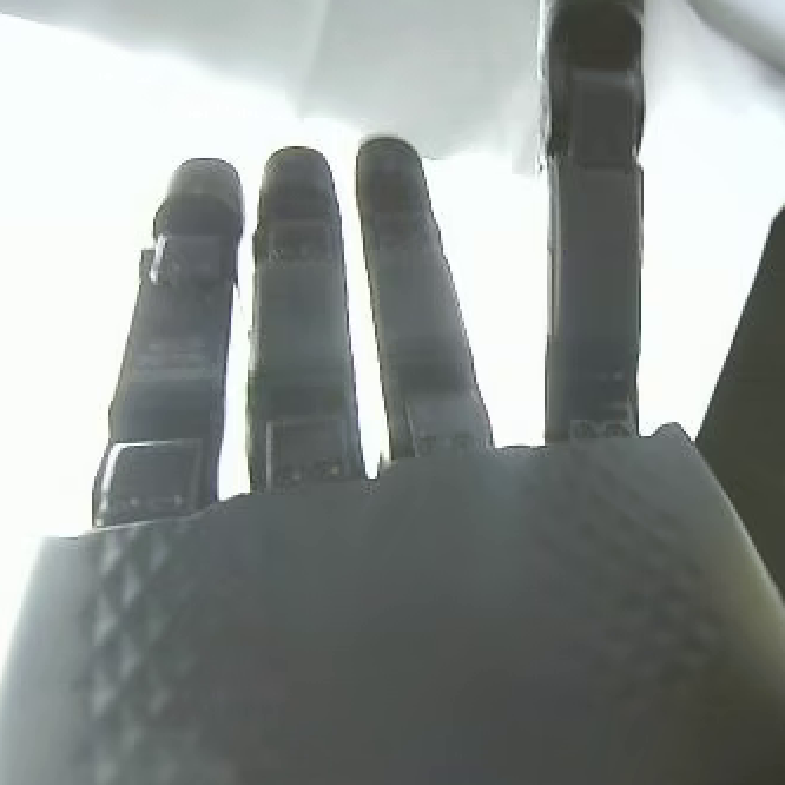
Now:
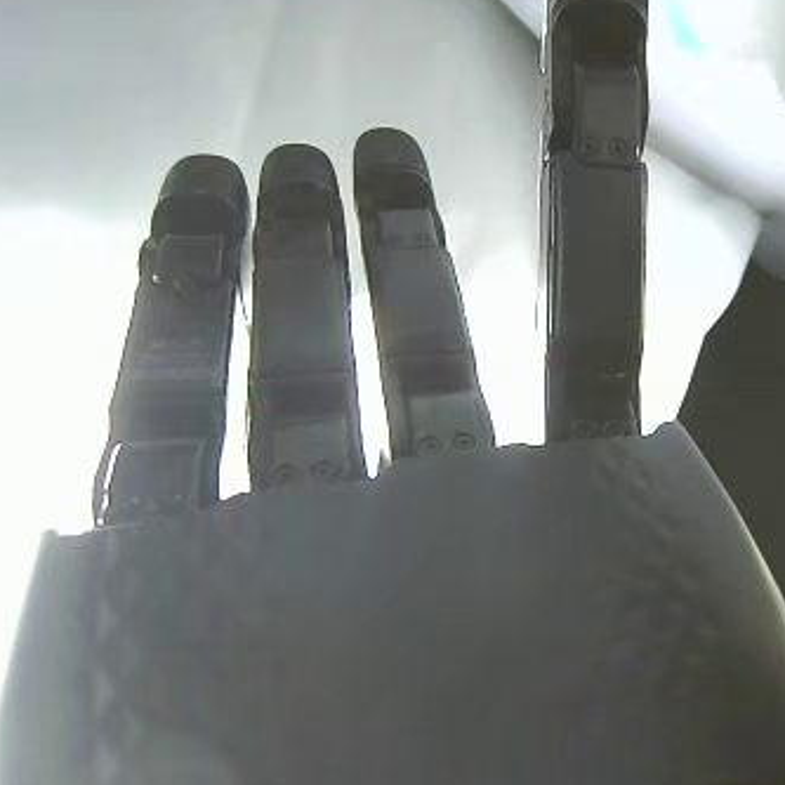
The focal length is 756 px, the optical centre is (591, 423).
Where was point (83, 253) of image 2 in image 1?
[196, 115]
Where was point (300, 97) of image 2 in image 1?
out of view
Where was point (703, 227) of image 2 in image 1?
[765, 117]
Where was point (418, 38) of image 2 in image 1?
out of view
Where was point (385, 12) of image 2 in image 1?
out of view
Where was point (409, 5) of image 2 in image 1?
out of view
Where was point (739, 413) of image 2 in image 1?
out of view
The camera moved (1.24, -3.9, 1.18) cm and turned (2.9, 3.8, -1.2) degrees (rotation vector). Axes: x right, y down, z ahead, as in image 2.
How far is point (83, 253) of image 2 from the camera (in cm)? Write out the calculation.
In image 1: (196, 115)
Lens distortion: too large to triangulate
Depth by eye ≈ 22.3 cm
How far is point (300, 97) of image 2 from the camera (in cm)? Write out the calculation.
In image 1: out of view, so can't triangulate
Depth by eye ≈ 23.8 cm
